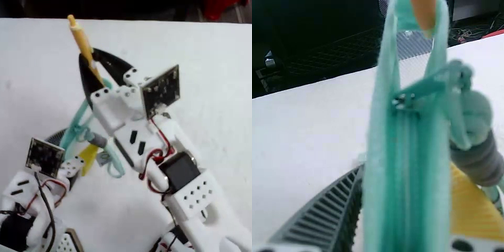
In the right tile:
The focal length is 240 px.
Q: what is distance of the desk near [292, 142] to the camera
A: 35.6 centimetres
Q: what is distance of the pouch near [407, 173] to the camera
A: 8.1 centimetres
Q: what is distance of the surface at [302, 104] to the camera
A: 42.5 centimetres
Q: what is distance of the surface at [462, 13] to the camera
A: 202.0 centimetres
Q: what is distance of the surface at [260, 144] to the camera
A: 36.0 centimetres
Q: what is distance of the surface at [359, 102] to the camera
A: 41.3 centimetres
